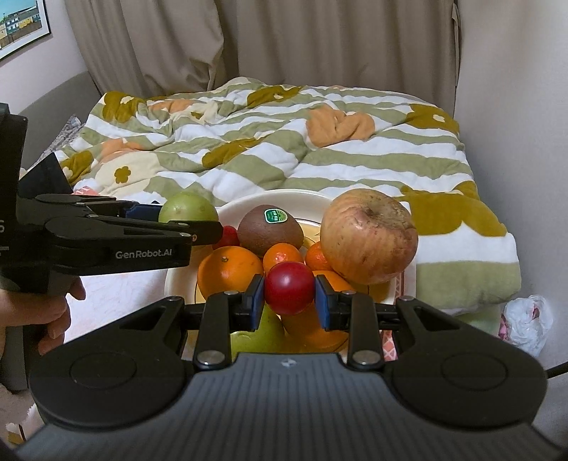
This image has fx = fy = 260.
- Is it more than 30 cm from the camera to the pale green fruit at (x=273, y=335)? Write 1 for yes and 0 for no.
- 0
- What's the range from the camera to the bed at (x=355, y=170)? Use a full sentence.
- The distance between the lens and the bed at (x=355, y=170) is 65.2 cm.
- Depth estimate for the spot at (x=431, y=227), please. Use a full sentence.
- The spot at (x=431, y=227) appears at a camera distance of 38.0 cm.
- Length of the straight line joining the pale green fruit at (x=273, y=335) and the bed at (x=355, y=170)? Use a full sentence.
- A string stretched from the pale green fruit at (x=273, y=335) to the bed at (x=355, y=170) would measure 55.6 cm.
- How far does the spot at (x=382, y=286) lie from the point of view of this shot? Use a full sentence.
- The spot at (x=382, y=286) has a depth from the camera of 19.2 cm.
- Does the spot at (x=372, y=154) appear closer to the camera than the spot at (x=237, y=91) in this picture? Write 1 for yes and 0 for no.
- 1
